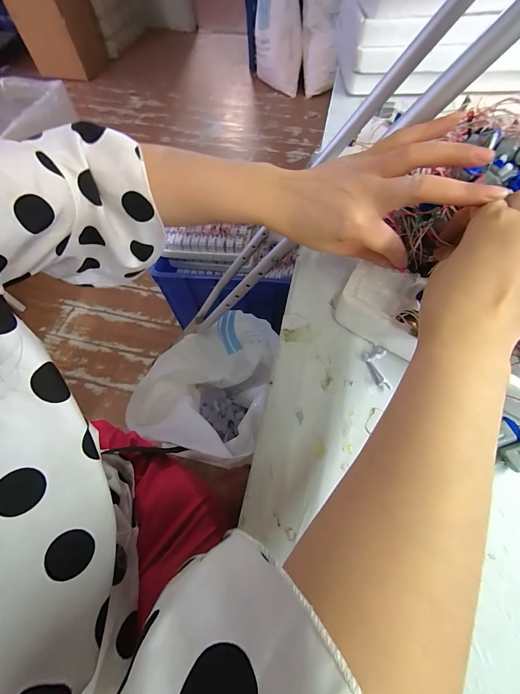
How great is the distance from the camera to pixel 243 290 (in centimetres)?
44.9

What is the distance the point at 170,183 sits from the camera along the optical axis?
0.28 metres

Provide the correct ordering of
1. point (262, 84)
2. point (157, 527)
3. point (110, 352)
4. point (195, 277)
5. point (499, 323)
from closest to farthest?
point (499, 323)
point (157, 527)
point (195, 277)
point (110, 352)
point (262, 84)

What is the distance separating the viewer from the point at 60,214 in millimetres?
258

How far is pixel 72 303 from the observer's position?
1214 millimetres

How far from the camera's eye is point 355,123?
33.4 centimetres

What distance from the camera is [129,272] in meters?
0.37

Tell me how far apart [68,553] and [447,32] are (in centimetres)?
53.4

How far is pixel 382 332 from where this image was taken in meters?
0.26

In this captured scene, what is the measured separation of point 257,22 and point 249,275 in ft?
8.12

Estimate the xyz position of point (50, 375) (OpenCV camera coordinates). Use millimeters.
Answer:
(-162, 22, 219)

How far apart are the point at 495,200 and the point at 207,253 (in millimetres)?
755

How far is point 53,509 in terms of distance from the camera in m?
0.22

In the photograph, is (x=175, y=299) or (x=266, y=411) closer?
(x=266, y=411)

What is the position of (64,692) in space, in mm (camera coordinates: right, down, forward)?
(-116, 205, 168)

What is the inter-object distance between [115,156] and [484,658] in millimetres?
472

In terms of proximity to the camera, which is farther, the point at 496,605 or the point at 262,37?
the point at 262,37

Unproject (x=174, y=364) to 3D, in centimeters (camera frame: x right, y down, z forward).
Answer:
(-17.8, 3.5, 58.8)

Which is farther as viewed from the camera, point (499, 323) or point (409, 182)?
point (409, 182)

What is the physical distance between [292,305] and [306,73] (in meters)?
2.60

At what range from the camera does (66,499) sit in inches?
8.76

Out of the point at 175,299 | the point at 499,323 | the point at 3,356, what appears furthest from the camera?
the point at 175,299

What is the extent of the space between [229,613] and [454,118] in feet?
1.06
